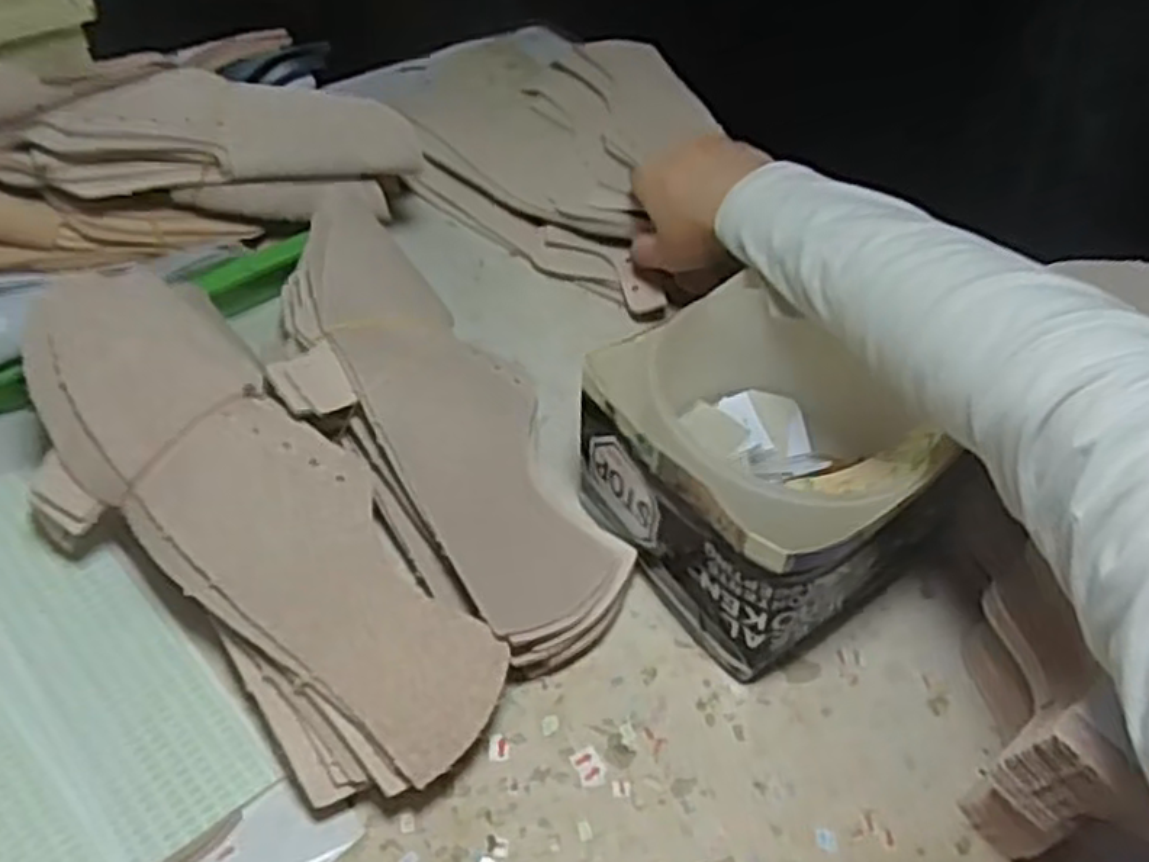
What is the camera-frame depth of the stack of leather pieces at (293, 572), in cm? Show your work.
Edges: (31, 316), (455, 763)
True size across the view ~ 25.6 cm
Apparent size = sqrt((455 - 31)**2 + (763 - 316)**2) = 616 px
Focal length ~ 990 px
Distance from the camera = focal length * true size / apparent size = 990 * 25.6 / 616 = 41.1 cm
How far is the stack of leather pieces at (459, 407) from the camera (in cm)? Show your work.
Edges: (314, 218), (580, 655)
True size across the view ~ 23.7 cm
Apparent size = sqrt((580 - 314)**2 + (655 - 218)**2) = 512 px
Distance from the camera = focal length * true size / apparent size = 990 * 23.7 / 512 = 45.8 cm
